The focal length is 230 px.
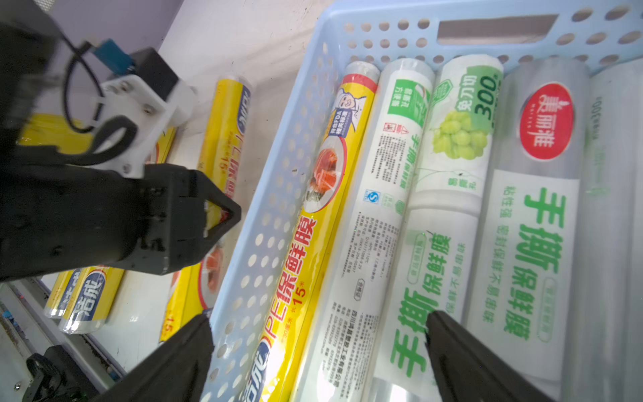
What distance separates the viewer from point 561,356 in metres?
0.117

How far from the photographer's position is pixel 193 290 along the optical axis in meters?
0.218

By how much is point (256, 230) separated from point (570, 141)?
0.689ft

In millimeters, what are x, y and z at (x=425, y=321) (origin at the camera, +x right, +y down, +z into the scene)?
(66, 71, 138)

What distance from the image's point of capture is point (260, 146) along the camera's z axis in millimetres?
285

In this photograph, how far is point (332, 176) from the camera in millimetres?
195

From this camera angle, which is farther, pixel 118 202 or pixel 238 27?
pixel 238 27

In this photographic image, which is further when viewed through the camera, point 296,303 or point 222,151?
point 222,151

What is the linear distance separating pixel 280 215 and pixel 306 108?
0.086 m

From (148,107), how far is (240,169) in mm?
121

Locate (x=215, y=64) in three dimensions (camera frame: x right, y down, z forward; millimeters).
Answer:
(-164, -198, 361)

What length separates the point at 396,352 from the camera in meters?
0.140

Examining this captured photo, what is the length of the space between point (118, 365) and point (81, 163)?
0.263 meters

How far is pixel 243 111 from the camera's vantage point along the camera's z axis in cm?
27.0

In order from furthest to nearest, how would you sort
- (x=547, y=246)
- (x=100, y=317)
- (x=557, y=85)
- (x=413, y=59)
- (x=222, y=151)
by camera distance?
(x=100, y=317)
(x=222, y=151)
(x=413, y=59)
(x=557, y=85)
(x=547, y=246)

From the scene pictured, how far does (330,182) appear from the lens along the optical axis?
0.637 ft

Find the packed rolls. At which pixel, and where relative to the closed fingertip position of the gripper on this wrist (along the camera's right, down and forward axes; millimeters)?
[401,208], offset (62, -42, 75)

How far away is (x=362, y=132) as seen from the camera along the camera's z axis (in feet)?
0.676
